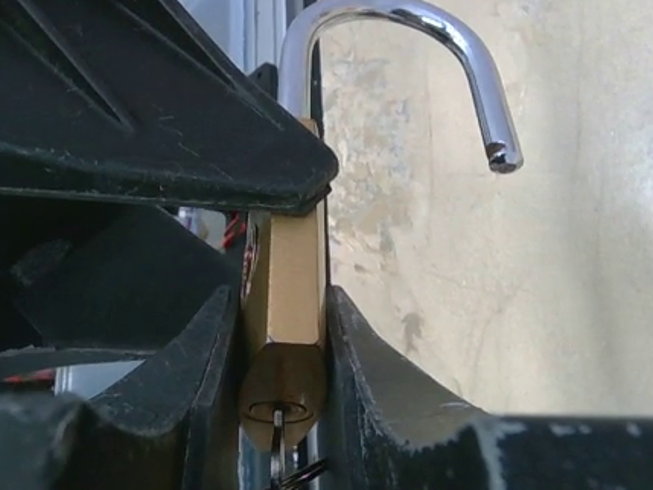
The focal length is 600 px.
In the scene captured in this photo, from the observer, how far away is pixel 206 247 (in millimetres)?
183

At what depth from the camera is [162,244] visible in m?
0.181

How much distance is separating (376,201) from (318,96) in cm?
11.8

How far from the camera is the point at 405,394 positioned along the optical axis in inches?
3.23

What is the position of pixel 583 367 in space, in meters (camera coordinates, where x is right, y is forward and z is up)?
(0.111, 0.268, -0.053)

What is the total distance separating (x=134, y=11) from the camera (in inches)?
4.78

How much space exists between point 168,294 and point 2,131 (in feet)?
0.265

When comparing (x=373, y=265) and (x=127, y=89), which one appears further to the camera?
(x=373, y=265)

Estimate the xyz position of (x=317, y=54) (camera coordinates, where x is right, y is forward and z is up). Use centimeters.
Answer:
(-0.7, 46.7, 15.1)

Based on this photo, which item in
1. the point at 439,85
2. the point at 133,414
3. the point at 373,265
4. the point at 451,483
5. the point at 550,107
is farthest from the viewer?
the point at 373,265

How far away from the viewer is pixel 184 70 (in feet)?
0.384

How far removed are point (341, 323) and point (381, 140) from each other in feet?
0.958

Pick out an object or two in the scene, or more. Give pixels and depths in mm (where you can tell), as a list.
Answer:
- steel shackle (399, 9): 163 mm
- key (274, 435)

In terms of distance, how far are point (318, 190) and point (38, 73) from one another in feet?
0.192

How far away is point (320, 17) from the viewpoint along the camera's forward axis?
0.155m

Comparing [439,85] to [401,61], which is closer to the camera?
[439,85]

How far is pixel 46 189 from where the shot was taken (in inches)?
4.04

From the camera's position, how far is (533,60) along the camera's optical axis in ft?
1.011
